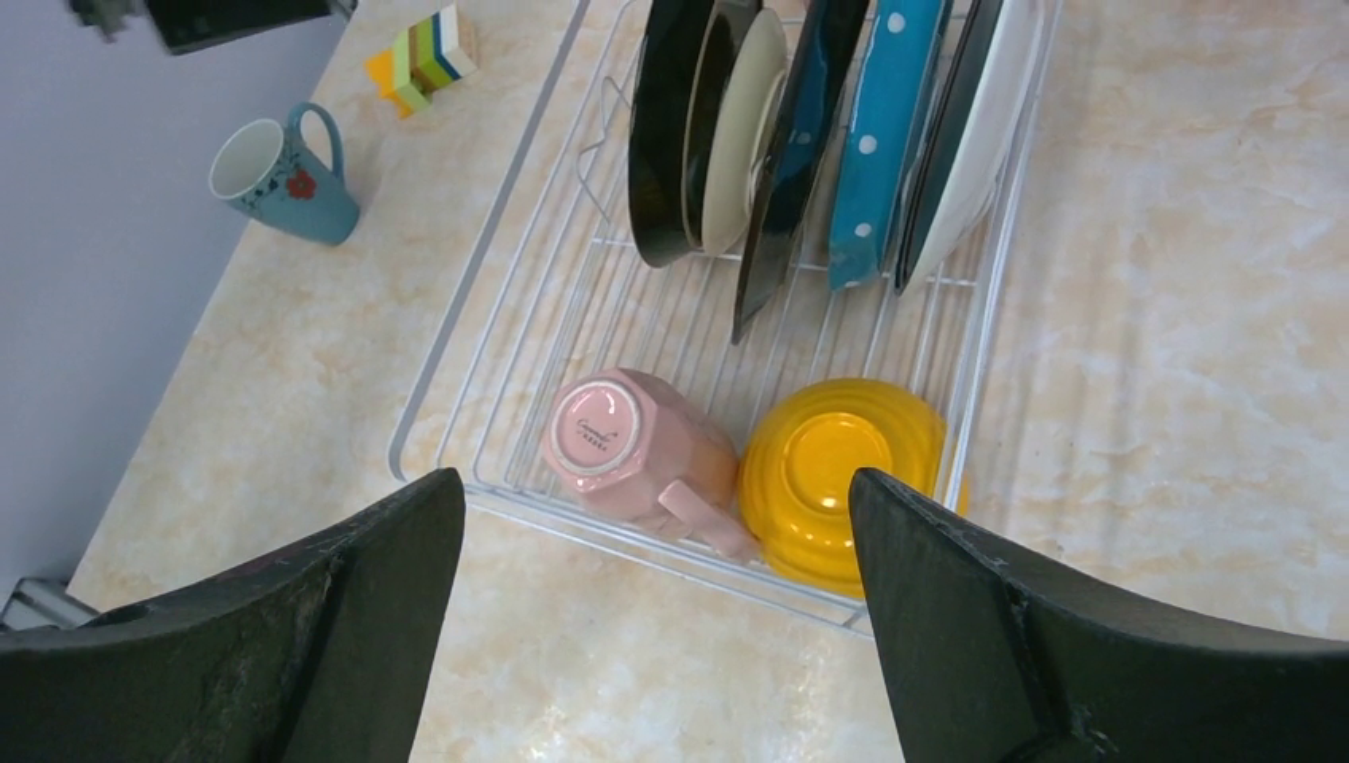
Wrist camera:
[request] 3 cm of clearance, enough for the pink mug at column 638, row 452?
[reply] No
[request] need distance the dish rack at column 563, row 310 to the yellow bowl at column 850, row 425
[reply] 26.8 cm
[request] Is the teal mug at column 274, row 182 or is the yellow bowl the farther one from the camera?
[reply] The teal mug
